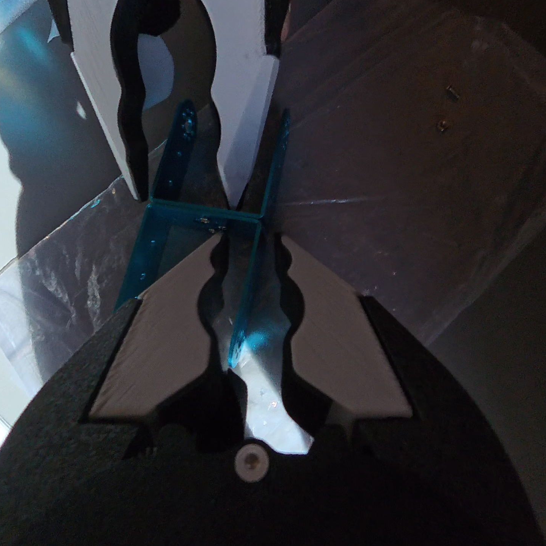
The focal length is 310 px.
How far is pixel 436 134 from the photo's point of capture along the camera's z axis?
165 millimetres

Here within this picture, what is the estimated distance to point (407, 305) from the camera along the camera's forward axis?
5.83 inches

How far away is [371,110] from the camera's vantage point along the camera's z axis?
170 millimetres

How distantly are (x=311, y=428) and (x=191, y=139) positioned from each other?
0.157m

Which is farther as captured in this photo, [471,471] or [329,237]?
[329,237]

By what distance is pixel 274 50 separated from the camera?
10.6cm

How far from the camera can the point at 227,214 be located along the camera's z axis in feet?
0.441

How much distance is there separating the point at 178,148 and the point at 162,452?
14.6cm

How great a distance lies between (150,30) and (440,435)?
18.4cm

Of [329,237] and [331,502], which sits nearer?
[331,502]

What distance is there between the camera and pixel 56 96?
7.36 inches

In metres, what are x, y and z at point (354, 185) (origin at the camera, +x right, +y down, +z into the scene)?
(0.042, -0.047, 0.162)

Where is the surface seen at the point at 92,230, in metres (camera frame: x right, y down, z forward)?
(-0.102, -0.025, 0.166)

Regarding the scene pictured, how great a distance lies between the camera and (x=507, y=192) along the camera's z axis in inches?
6.15

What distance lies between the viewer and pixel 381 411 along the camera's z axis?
0.066 meters

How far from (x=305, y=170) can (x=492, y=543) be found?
0.503 ft

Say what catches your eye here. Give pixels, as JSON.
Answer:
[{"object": "clear plastic bag", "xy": [444, 196]}]
